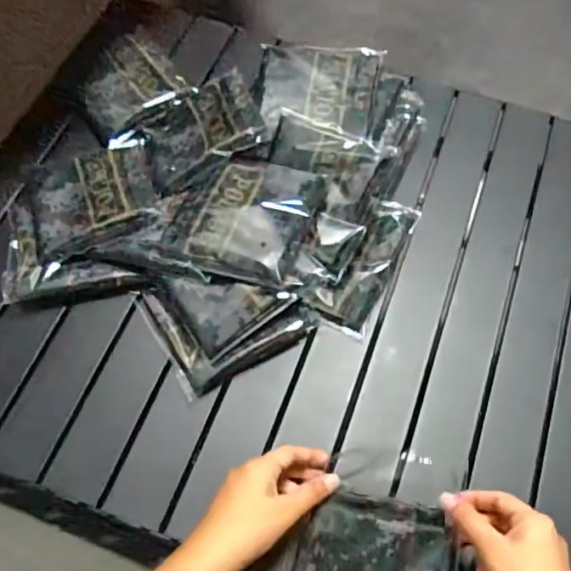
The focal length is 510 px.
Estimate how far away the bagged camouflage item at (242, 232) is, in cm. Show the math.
Edges: (180, 205), (300, 249)
Real size ≈ 11.9 cm
Size in the image = sqrt((300 - 180)^2 + (249 - 205)^2) = 128 px
Depth = focal length * real size / size in the image = 510 * 11.9 / 128 = 47.4 cm
